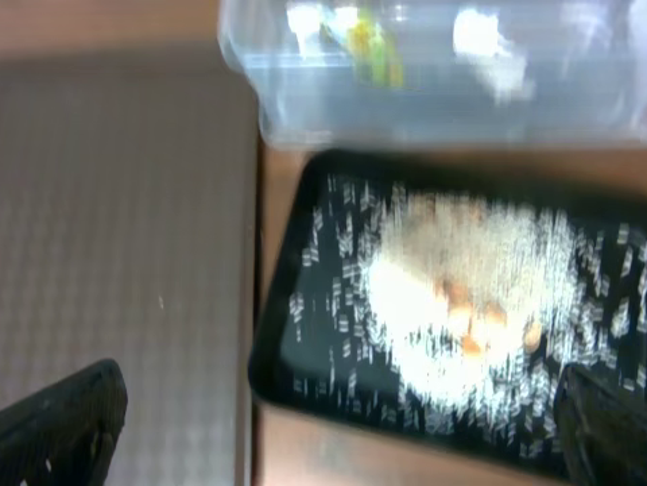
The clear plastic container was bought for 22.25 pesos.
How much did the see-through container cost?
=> The see-through container cost 22.25 pesos.
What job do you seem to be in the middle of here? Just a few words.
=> Possibly moving or sorting food
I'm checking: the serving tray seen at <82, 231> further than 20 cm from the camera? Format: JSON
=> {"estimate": true}
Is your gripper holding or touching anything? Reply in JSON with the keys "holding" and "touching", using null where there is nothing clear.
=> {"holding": null, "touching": null}
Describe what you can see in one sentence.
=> A blurry view from above shows a black tray scattered with white grains and a few orange-brown pieces, beside a clear plastic container with something green and yellow in it and a grey textured surface, with dark gripper fingers at the lower edges.
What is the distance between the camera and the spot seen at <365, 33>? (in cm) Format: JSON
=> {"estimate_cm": 37.9}
